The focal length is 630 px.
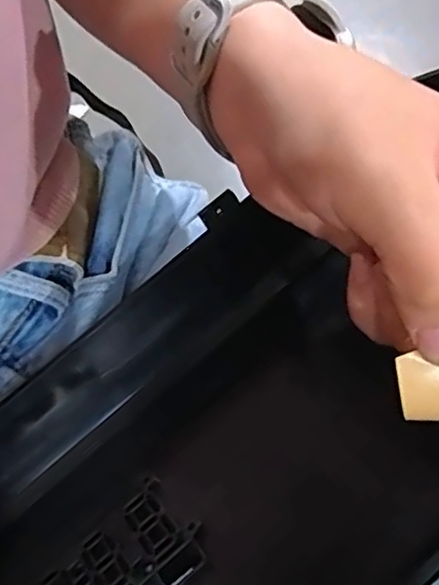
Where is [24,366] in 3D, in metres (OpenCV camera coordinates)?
(-0.082, 0.031, 0.270)

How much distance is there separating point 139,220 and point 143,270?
35mm

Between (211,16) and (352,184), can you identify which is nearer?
(352,184)

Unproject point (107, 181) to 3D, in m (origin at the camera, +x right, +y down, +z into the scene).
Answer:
(-0.058, -0.058, 0.333)

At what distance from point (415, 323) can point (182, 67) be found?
0.122 meters

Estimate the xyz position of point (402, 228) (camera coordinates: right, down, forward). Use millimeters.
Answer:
(39, -14, 135)

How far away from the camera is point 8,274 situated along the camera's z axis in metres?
0.268

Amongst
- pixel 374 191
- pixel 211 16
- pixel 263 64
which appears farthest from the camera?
pixel 211 16

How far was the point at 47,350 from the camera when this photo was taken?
27.7cm

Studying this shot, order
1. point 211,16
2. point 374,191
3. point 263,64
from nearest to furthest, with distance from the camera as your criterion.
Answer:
point 374,191 → point 263,64 → point 211,16

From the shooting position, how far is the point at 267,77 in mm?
173

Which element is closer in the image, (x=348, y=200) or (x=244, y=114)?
(x=348, y=200)

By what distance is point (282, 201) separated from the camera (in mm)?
194

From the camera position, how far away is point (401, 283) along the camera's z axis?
0.448 ft

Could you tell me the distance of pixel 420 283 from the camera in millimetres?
132

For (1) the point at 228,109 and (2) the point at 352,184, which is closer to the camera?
(2) the point at 352,184

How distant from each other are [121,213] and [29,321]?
0.259ft

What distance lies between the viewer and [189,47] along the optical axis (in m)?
0.203

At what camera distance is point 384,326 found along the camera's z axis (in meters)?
0.186

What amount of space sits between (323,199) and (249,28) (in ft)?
0.220

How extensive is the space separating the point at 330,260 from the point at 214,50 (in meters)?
0.146

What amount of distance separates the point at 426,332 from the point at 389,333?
1.73 inches

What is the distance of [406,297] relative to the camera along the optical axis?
0.136 m
